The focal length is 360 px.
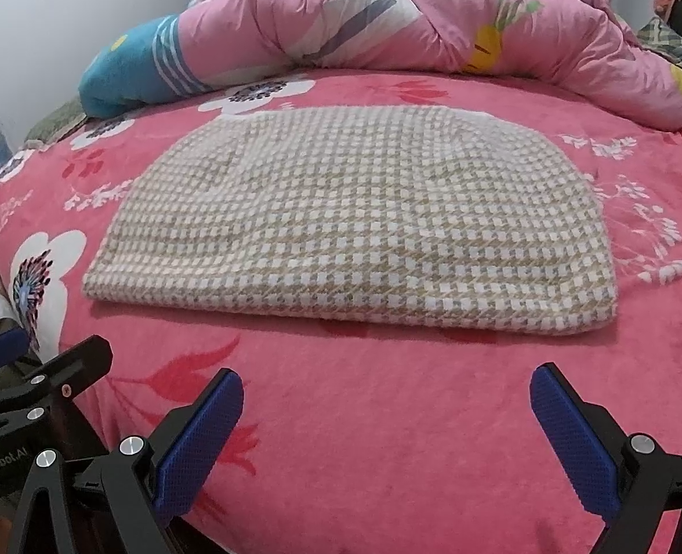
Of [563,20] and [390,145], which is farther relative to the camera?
[563,20]

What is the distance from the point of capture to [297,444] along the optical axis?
0.191m

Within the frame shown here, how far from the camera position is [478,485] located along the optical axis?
15.8 cm

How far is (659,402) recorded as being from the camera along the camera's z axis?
0.156m

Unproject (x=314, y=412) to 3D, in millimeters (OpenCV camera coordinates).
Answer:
(-17, 81, 204)

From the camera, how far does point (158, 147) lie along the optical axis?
510mm

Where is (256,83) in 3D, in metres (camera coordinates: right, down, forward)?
(-0.208, -0.443, 0.727)

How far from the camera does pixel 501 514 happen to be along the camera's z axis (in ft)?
0.471

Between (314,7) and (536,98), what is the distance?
0.474m

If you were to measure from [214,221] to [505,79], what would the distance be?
645 mm

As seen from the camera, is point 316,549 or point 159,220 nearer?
point 316,549

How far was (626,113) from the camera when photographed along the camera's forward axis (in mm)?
468

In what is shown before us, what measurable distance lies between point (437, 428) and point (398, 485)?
40 mm

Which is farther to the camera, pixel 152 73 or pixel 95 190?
pixel 152 73

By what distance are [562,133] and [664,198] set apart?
0.179 metres

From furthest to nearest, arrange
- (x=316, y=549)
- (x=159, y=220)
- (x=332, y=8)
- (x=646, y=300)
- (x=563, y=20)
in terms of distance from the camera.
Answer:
1. (x=332, y=8)
2. (x=563, y=20)
3. (x=159, y=220)
4. (x=646, y=300)
5. (x=316, y=549)

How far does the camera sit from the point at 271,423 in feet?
0.660

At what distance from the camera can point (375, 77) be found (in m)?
0.629

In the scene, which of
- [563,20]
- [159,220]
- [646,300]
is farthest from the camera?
[563,20]

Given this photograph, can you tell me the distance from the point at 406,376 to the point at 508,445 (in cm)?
7.5

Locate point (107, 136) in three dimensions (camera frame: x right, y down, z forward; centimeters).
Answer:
(-56.3, -32.3, 66.6)

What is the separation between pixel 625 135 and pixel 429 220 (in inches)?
18.60

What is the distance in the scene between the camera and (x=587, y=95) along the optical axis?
51.7 centimetres
